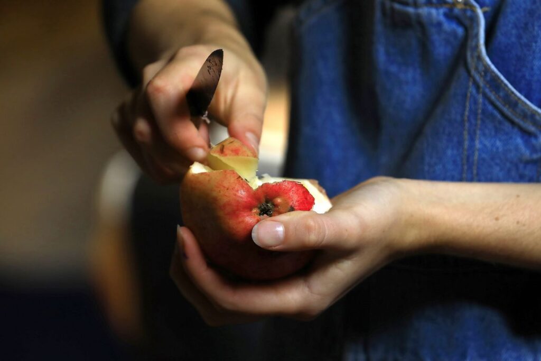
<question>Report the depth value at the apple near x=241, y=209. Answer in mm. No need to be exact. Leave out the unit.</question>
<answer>449</answer>
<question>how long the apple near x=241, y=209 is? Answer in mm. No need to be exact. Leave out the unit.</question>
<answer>83</answer>
